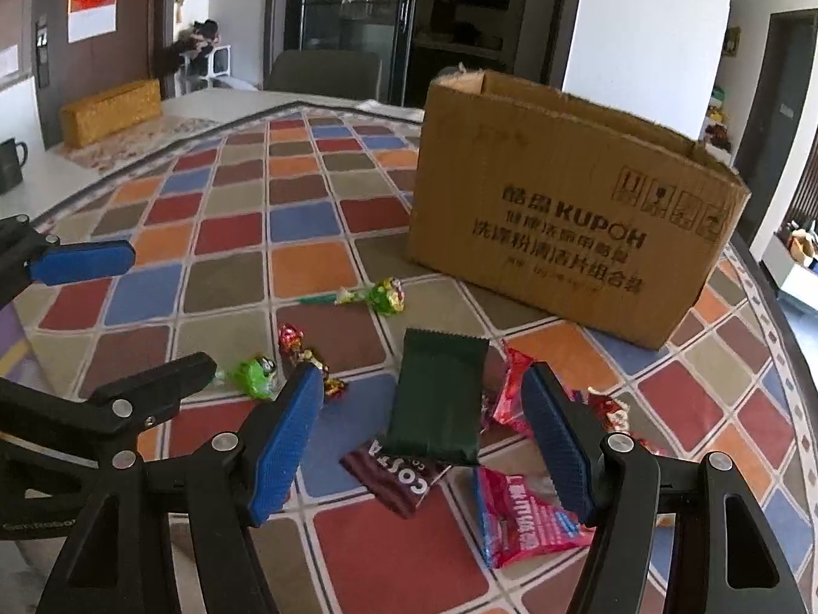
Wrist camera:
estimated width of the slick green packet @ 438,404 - 5 cm
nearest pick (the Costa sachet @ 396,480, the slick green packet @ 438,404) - the Costa sachet
